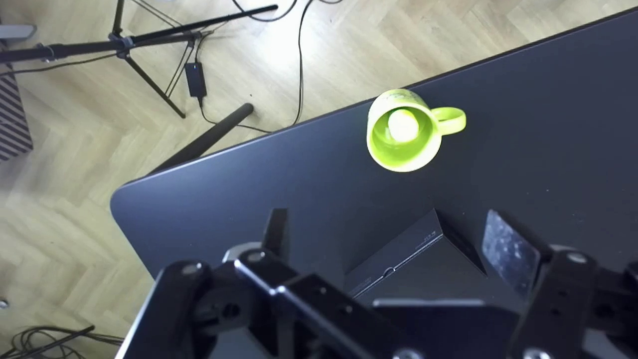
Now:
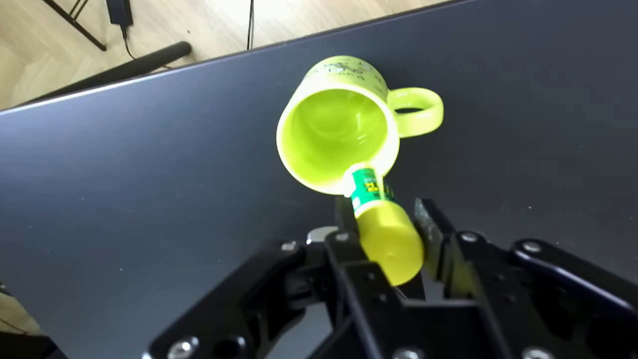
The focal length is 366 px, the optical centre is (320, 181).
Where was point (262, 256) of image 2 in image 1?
on the gripper
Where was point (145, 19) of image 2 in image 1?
[216, 89]
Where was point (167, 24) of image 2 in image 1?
[234, 91]
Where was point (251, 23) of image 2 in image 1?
[301, 82]
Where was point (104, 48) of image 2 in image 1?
[184, 115]
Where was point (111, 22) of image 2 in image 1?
[191, 95]
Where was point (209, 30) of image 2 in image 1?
[267, 91]
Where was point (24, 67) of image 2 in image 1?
[120, 138]
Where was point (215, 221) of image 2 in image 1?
[320, 224]
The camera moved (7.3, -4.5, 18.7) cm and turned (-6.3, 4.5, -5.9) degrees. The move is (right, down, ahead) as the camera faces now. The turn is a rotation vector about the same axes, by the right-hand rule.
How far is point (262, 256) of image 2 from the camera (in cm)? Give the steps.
Same point in image 1: it moves with the camera, so can't triangulate
Depth ≈ 11.4 cm
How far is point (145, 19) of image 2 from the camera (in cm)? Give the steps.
Same point in image 1: (216, 89)
Lens distortion: small
Corrected for the turn = (216, 89) rotated by (6.3, -4.5, 5.9) degrees = (193, 29)
Disparity in x = 193 - 145 = 48 px
Pixels from centre = 193 - 320 = -127 px
Depth = (focal length × move right - pixels from centre × move ahead) / disparity = (366 × 7.3 - (-127) × 18.7) / 48 = (2671.8 - (-2374.9)) / 48 = 5046.7 / 48 = 105.1 cm
